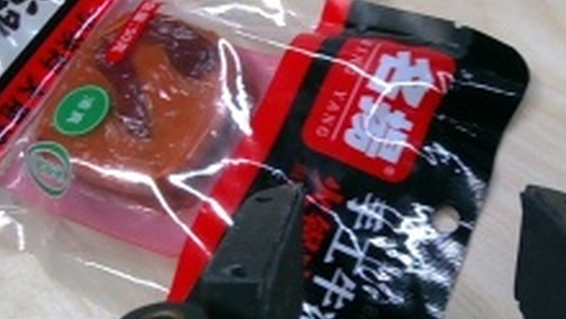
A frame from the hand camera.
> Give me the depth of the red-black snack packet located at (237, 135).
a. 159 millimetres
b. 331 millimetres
a
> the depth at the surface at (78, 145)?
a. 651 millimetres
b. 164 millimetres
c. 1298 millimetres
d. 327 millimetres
b
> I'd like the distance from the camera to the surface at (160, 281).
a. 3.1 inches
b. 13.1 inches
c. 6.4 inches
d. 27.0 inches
c
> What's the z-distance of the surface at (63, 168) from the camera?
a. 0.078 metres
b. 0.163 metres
b
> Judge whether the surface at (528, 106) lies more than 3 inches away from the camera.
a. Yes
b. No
a
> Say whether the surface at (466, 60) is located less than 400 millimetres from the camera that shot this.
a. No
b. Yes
b
